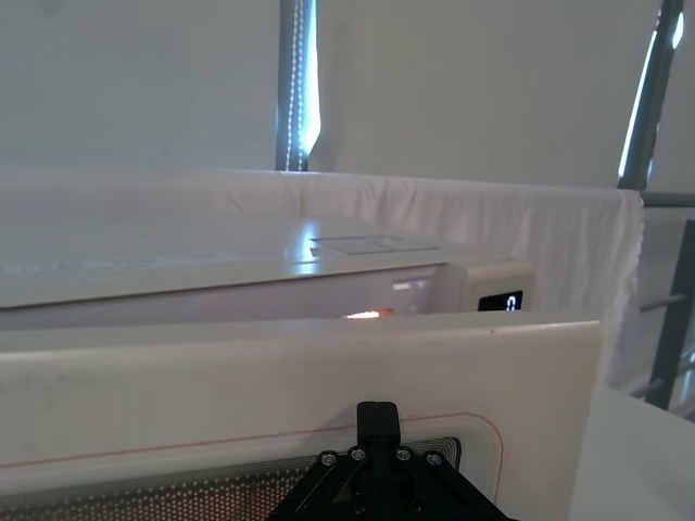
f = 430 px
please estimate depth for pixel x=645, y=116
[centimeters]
146.9 centimeters
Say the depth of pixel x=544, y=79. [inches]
45.4 inches
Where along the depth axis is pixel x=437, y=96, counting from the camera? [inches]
38.1 inches
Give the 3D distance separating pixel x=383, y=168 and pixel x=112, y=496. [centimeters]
83.9 centimeters
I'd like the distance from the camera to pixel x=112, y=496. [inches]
6.2 inches
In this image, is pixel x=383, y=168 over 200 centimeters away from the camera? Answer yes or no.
no
